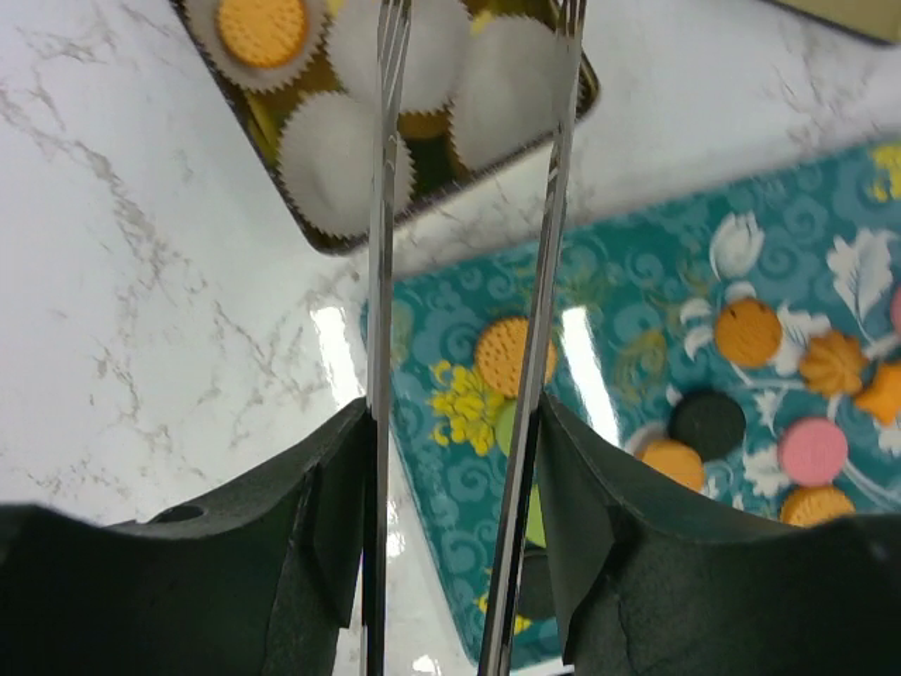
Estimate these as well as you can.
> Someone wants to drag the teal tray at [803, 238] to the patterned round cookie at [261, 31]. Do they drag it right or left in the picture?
Left.
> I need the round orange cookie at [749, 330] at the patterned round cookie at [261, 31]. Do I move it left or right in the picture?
Left.
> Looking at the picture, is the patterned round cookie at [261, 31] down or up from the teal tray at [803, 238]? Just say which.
Up.
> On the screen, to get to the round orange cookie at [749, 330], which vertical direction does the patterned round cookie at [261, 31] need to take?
Down.
